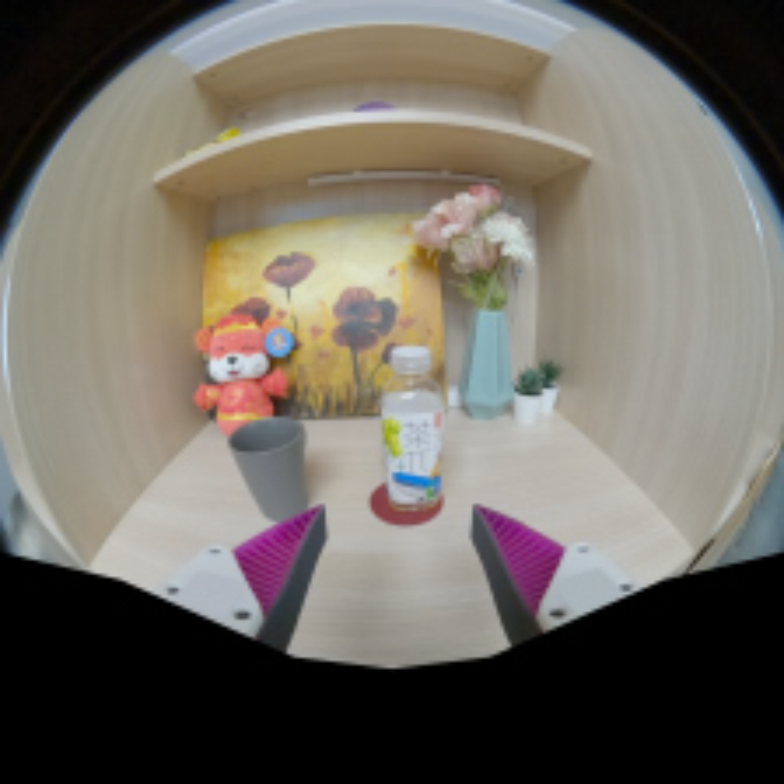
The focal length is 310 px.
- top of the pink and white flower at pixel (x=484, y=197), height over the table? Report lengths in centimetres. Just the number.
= 40.8
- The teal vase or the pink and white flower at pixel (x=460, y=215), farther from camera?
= teal vase
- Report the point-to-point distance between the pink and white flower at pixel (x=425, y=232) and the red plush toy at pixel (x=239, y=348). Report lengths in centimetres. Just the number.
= 35.9
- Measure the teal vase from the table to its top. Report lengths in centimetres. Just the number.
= 18.9
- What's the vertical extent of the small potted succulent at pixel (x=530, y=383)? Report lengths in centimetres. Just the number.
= 9.5
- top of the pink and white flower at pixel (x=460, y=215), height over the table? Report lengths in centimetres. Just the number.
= 38.5
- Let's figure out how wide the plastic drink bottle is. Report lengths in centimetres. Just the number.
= 5.9
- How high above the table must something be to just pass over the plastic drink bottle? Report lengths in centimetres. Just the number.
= 18.3
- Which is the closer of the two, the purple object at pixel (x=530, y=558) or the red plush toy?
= purple object
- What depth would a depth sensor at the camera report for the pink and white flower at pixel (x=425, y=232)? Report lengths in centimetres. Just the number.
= 44.0
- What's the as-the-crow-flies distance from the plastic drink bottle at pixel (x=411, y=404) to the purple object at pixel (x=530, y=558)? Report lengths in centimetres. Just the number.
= 20.1
